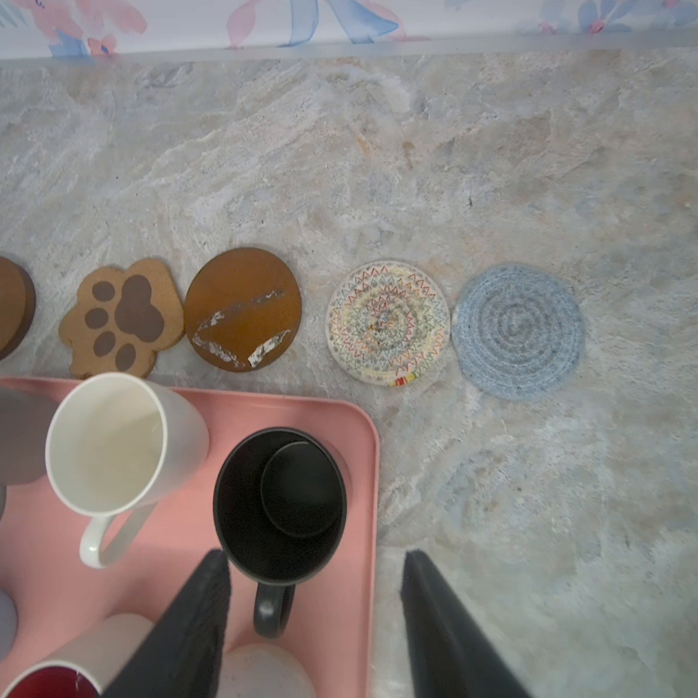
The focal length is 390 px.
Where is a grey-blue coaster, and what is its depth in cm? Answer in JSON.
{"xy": [517, 332], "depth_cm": 33.0}
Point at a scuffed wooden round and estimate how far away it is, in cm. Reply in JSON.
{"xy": [244, 307], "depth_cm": 36.2}
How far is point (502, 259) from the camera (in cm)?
34.9
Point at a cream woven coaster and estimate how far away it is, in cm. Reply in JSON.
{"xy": [388, 324], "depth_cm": 34.6}
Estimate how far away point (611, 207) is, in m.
0.347
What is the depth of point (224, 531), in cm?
23.7
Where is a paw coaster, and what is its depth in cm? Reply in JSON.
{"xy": [123, 324], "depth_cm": 37.9}
